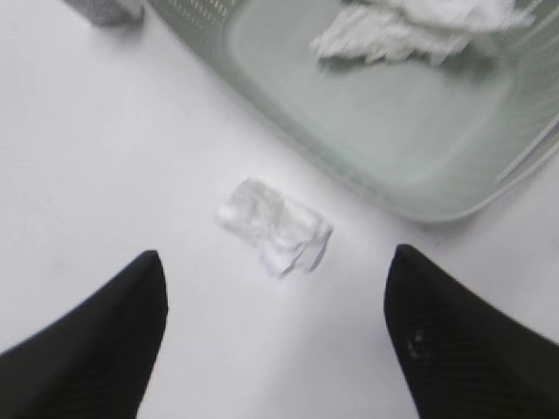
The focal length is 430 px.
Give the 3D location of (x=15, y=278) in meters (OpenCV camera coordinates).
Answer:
(-0.197, 0.063, 0.321)

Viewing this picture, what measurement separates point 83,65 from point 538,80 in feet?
1.007

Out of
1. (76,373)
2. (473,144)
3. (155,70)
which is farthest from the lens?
(155,70)

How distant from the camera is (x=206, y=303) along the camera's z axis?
28.7 cm

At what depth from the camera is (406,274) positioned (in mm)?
104

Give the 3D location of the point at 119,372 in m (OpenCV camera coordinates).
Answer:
(-0.033, 0.037, 0.089)

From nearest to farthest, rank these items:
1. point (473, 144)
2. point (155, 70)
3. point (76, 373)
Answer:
1. point (76, 373)
2. point (473, 144)
3. point (155, 70)

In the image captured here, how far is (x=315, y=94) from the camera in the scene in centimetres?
29.2

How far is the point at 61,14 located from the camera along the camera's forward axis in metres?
0.337

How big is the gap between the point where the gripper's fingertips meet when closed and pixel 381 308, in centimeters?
16.2

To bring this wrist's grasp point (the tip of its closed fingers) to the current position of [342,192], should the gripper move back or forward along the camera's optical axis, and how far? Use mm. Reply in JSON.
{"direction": "forward", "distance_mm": 152}

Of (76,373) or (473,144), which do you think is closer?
(76,373)

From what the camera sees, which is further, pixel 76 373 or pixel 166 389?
pixel 166 389

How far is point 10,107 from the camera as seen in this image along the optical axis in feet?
1.097

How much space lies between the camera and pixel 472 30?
0.258 m

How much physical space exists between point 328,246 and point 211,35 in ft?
0.561

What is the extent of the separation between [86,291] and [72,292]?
0.011 meters

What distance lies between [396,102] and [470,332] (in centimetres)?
22.4

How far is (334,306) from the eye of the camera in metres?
0.269

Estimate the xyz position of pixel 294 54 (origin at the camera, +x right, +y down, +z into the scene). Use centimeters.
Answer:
(0.9, -9.7, 29.9)

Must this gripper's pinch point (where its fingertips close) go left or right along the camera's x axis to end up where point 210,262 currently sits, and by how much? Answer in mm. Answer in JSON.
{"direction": "left", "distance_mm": 46}

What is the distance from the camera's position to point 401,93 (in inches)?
11.03

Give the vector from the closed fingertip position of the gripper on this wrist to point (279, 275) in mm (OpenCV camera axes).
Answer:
(0, 28, 157)

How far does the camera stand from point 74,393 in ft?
0.228

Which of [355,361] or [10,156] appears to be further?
[10,156]

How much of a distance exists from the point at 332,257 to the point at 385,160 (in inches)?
2.80

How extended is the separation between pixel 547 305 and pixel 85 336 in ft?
0.834
